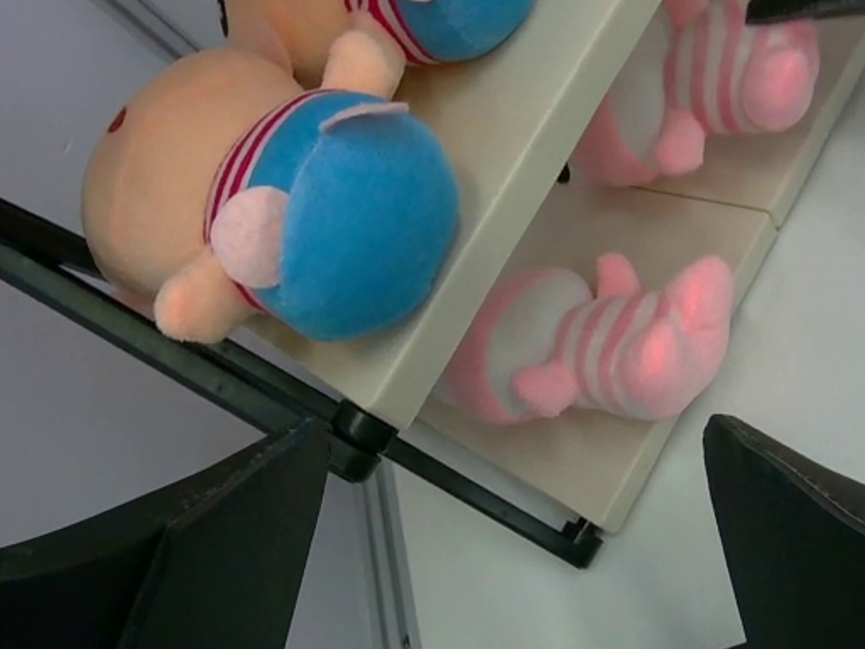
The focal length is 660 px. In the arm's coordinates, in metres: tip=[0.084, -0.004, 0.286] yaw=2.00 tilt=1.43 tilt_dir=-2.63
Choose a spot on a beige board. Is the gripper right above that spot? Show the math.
Beige board: pixel (509, 112)
Going straight down, the gripper lands at: (780, 610)
Offset right in the picture ≈ -0.026 m
Offset up in the picture ≈ 0.164 m
Picture right, in the arm's axes = (cos(yaw), sin(yaw)) = (cos(2.00), sin(2.00)) = (-0.416, 0.909)
Picture up, in the arm's axes = (-sin(yaw), cos(yaw)) = (-0.909, -0.416)
Move = offset right × picture right + offset up × picture up = -0.026 × (-0.416, 0.909) + 0.164 × (-0.909, -0.416) = (-0.138, -0.092) m
Target = tip + move = (0.084, -0.004) + (-0.138, -0.092) = (-0.054, -0.096) m
Distance to move = √((-0.138)² + (-0.092)²) = 0.166 m
Lined up (within 0.02 m)? 0.166 ≥ 0.02, so no
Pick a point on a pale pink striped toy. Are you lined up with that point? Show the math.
Pale pink striped toy: pixel (551, 347)
Going straight down, the gripper lands at: (780, 610)
Offset right in the picture ≈ -0.084 m
Offset up in the picture ≈ 0.139 m
Picture right, in the arm's axes = (cos(yaw), sin(yaw)) = (cos(2.00), sin(2.00)) = (-0.416, 0.909)
Picture up, in the arm's axes = (-sin(yaw), cos(yaw)) = (-0.909, -0.416)
Move = offset right × picture right + offset up × picture up = -0.084 × (-0.416, 0.909) + 0.139 × (-0.909, -0.416) = (-0.091, -0.134) m
Target = tip + move = (0.084, -0.004) + (-0.091, -0.134) = (-0.007, -0.138) m
Distance to move = √((-0.091)² + (-0.134)²) = 0.162 m
Lined up (within 0.02 m)? 0.162 ≥ 0.02, so no
